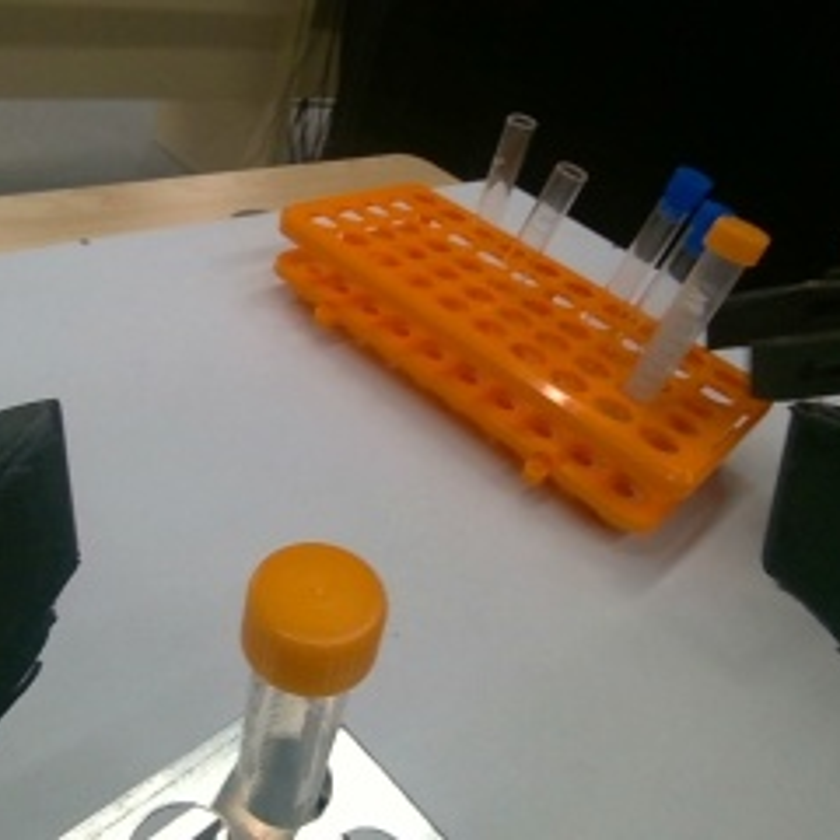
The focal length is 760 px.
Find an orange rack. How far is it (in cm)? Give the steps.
Pixel: (495, 327)
Edges: (285, 218), (713, 471)
Apparent size = √((713 − 285)² + (471 − 218)²) = 497 px
True size ≈ 23.8 cm
Distance = focal length × true size / apparent size = 760 × 23.8 / 497 = 36.4 cm
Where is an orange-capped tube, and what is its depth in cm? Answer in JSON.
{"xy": [316, 593], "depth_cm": 11.0}
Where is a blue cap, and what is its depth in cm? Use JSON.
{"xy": [687, 190], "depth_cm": 33.1}
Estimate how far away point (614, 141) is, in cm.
121.7
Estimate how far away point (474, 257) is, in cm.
41.7
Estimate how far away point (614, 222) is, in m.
1.243
